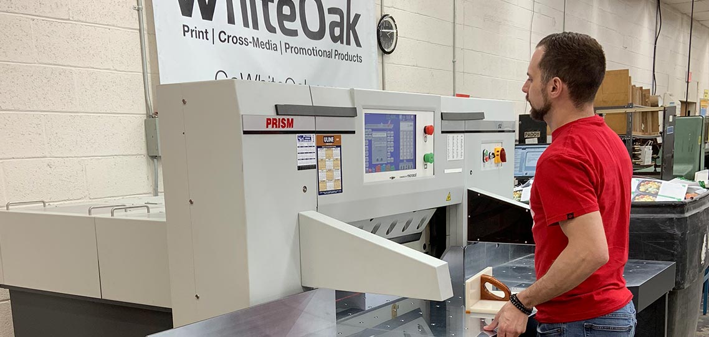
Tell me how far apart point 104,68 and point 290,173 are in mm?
1485

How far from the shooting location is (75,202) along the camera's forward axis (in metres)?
2.16

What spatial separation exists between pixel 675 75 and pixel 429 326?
400 inches

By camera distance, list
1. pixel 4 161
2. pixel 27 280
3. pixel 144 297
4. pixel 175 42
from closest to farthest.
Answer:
pixel 144 297 → pixel 27 280 → pixel 4 161 → pixel 175 42

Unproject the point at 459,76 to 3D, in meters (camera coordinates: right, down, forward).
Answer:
(0.94, -0.82, 4.49)

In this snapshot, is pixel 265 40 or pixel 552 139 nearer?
pixel 552 139

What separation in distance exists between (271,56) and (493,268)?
1.63 metres

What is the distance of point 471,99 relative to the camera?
5.90 feet

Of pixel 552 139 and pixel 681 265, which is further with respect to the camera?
pixel 681 265

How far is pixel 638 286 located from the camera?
167 cm

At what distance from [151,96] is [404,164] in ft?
4.74

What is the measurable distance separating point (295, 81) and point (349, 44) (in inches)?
22.9

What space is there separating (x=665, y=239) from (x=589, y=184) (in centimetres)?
130

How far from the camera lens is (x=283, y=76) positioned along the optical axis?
2.85 metres

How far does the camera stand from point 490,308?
1448mm

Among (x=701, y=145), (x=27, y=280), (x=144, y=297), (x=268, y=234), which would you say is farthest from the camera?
(x=701, y=145)

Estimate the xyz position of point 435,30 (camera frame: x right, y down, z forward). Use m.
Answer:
(0.67, -1.16, 4.21)

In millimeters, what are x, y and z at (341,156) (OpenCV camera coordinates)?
(-34, -32, 1341)

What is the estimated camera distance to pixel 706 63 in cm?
1099

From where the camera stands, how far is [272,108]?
117 centimetres

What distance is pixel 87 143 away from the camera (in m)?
2.20

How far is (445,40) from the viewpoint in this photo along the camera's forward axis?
14.1ft

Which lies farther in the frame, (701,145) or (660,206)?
(701,145)
